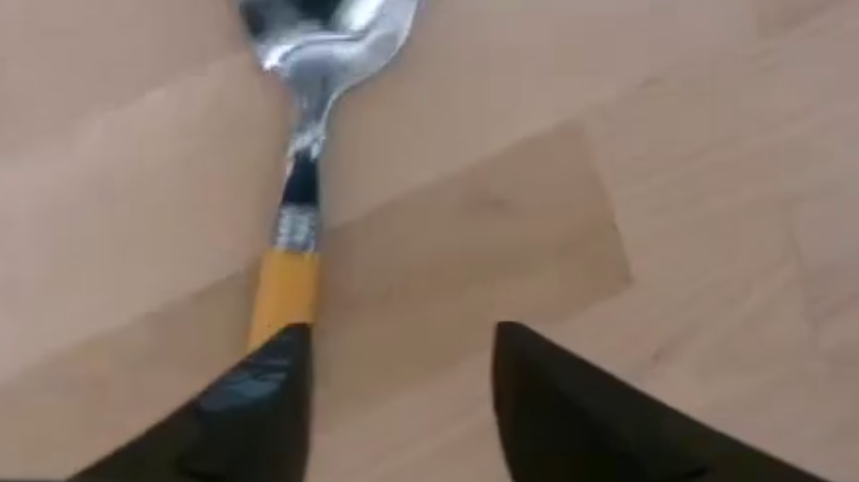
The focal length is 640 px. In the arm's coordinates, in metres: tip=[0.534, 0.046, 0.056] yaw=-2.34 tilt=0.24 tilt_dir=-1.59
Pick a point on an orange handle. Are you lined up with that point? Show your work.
Orange handle: pixel (287, 269)
Where the gripper would land: (345, 286)
Offset right in the picture ~ -0.015 m
Offset up in the picture ~ 0.006 m
Picture right, in the arm's axes = (cos(yaw), sin(yaw)) = (cos(-2.34), sin(-2.34)) = (-0.696, -0.718)
Picture up, in the arm's axes = (-sin(yaw), cos(yaw)) = (0.718, -0.696)
Move = offset right * picture right + offset up * picture up = -0.015 * (-0.696, -0.718) + 0.006 * (0.718, -0.696) = (0.015, 0.007) m
Target = tip + move = (0.534, 0.046) + (0.015, 0.007) = (0.549, 0.053) m
Distance to move = sqrt(0.015**2 + 0.007**2) = 0.017 m
Lined up (within 0.02 m)? 0.017 < 0.02, so yes
